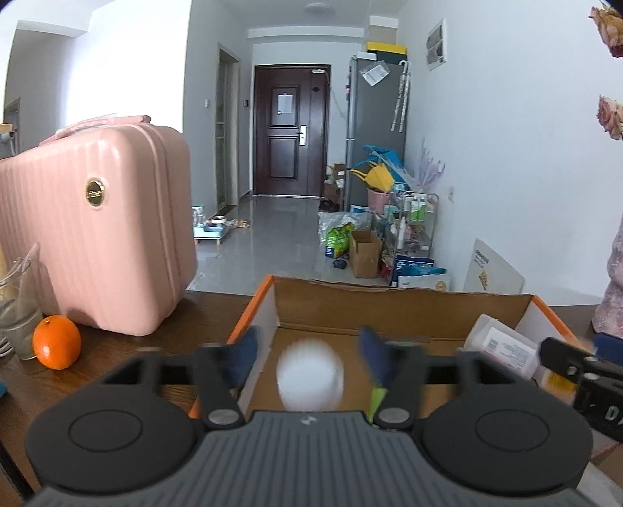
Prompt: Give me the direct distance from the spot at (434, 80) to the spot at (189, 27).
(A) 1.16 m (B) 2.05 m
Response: B

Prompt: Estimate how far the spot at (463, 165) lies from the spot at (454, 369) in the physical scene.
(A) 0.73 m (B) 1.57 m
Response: B

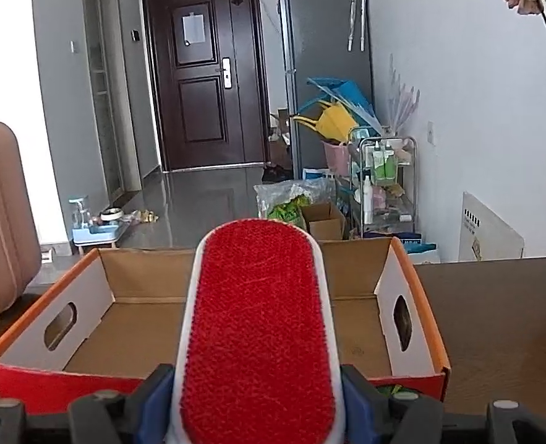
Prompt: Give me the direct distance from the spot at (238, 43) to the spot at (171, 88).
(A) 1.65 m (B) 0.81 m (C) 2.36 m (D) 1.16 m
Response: B

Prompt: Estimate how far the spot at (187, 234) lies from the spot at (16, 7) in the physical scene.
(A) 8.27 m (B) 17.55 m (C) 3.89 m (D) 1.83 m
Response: D

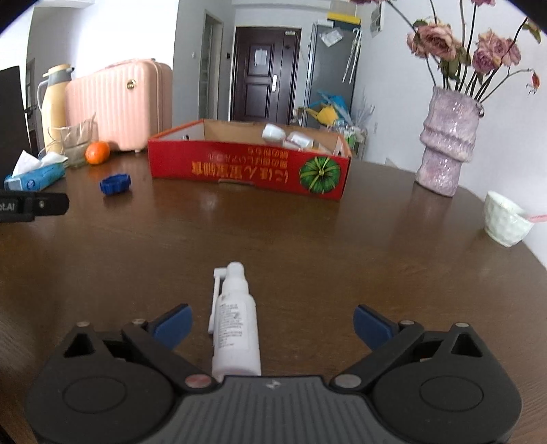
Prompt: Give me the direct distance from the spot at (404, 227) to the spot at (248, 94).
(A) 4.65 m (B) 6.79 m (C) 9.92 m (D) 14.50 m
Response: A

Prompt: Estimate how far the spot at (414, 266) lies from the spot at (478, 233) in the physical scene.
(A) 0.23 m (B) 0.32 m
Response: A

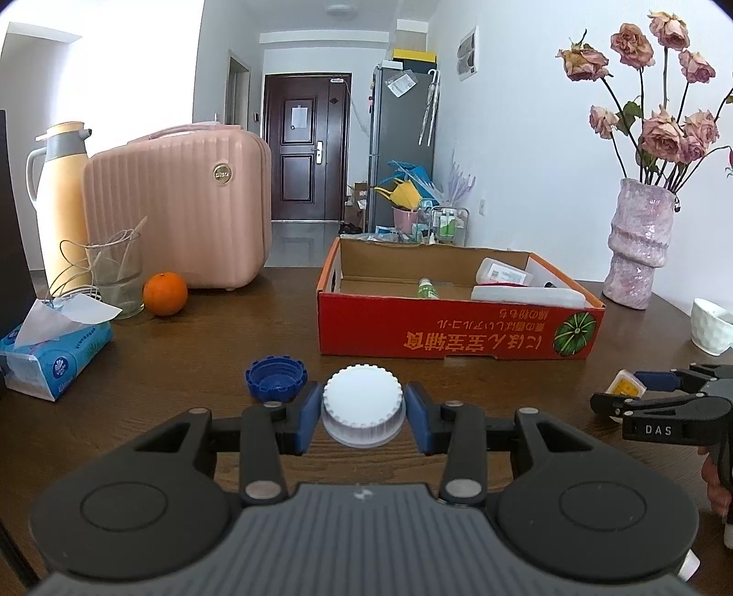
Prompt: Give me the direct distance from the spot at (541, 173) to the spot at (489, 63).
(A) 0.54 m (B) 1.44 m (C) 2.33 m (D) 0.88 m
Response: D

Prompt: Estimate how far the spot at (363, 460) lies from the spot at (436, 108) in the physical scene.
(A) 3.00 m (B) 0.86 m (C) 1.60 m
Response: A

